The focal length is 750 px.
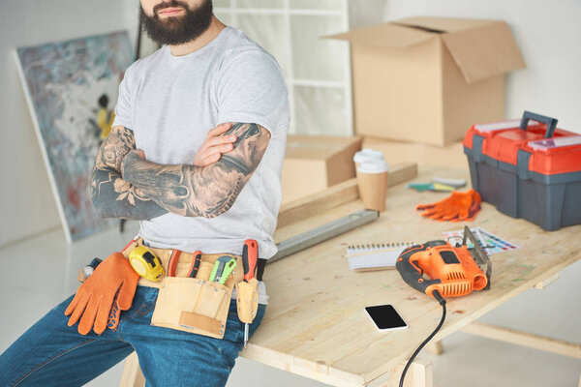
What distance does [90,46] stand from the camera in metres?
4.63

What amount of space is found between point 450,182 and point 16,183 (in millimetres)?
2723

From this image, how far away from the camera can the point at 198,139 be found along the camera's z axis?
1851 mm

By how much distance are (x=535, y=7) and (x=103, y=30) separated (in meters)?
2.65

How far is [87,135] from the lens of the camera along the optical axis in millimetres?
4555

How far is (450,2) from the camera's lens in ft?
13.4

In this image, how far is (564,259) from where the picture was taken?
2041mm

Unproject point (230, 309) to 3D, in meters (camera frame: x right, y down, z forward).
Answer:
(-0.14, 0.27, 1.76)

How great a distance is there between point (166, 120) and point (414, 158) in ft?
7.08

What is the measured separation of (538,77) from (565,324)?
1410mm

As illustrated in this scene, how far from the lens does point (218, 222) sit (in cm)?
184

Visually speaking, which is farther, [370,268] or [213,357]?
[370,268]

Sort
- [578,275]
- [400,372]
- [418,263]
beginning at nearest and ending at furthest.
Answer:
1. [400,372]
2. [418,263]
3. [578,275]

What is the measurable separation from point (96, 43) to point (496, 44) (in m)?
2.44

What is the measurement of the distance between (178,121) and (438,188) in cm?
116

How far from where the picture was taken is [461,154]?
3688mm

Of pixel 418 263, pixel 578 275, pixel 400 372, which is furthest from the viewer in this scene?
pixel 578 275

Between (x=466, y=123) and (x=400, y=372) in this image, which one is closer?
(x=400, y=372)

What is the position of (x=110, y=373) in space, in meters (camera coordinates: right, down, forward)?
(-0.70, 0.71, 2.92)

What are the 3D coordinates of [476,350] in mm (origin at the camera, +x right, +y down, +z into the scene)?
(735, 620, 2939)

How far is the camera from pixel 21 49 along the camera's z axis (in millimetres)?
4273

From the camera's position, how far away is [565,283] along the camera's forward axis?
3420 millimetres

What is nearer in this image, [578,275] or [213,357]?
[213,357]
